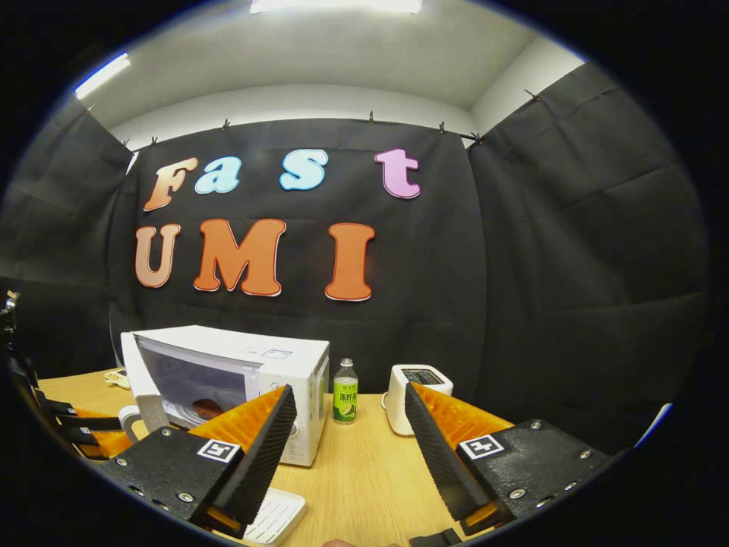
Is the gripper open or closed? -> It's open.
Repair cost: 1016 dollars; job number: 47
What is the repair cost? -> The repair cost is 1016 dollars.
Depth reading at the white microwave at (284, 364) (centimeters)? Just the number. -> 33.3
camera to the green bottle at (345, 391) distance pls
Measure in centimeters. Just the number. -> 50.2
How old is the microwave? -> Can't tell from the photo.
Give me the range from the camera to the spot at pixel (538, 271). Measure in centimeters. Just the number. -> 63.9
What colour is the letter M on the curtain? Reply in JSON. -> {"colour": "orange"}
